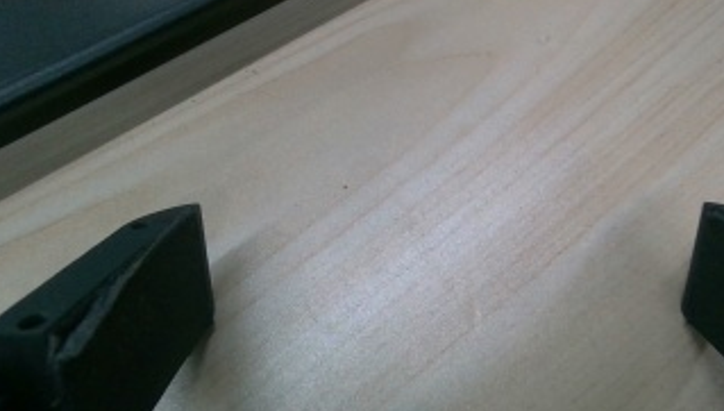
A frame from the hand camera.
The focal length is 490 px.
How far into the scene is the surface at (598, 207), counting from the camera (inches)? 4.7
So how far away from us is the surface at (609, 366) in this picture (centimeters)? 10.4
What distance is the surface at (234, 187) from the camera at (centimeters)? 12.9
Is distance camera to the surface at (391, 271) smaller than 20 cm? Yes.
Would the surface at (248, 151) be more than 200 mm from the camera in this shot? No.
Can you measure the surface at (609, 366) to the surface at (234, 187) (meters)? 0.098
